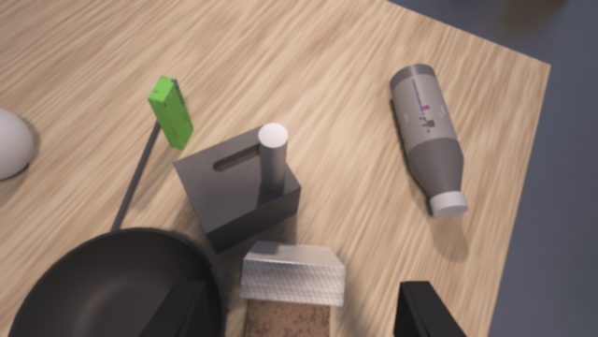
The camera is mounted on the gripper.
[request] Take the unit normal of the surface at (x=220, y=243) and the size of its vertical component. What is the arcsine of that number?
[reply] 0 degrees.
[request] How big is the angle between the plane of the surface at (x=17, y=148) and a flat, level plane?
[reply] 83 degrees.
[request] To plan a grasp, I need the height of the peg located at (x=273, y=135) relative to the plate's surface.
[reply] 0.062 m.
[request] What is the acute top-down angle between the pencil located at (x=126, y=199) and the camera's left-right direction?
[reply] 82 degrees.
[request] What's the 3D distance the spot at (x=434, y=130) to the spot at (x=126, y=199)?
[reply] 0.291 m.
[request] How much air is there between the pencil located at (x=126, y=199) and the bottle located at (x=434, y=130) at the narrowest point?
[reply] 0.244 m.
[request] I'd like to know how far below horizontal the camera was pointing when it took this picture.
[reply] 61 degrees.
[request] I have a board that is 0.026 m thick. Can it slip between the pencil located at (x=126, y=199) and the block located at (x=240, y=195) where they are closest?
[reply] Yes.
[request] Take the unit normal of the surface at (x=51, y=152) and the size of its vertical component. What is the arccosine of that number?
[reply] 0 degrees.
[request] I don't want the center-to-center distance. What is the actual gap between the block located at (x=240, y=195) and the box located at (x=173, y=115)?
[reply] 0.045 m.
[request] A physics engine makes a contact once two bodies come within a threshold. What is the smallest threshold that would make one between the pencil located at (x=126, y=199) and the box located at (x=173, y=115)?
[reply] 0.016 m.
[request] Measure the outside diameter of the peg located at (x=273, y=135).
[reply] 0.019 m.
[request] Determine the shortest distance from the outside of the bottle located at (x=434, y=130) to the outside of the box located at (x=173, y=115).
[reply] 0.214 m.
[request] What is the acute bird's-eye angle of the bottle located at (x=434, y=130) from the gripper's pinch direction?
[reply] 86 degrees.
